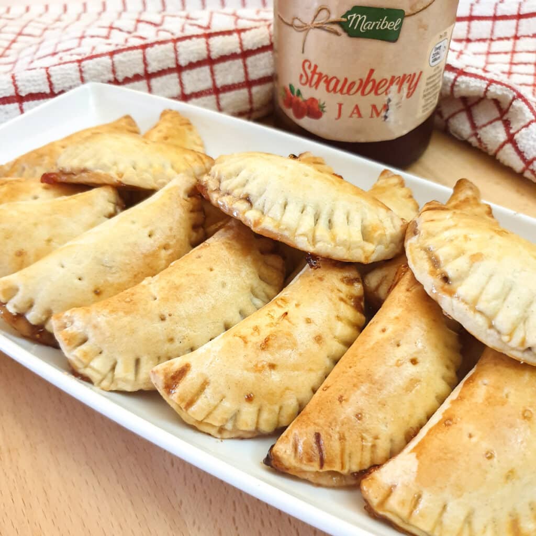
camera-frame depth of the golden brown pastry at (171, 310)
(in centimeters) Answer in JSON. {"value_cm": 30.5}
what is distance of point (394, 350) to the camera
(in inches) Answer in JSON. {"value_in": 11.4}
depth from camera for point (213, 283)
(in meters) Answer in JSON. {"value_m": 0.314}
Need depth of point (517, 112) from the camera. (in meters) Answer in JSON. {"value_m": 0.426}
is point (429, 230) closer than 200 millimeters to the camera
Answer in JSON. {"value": false}
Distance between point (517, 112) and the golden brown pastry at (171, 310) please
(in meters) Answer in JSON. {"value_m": 0.227}
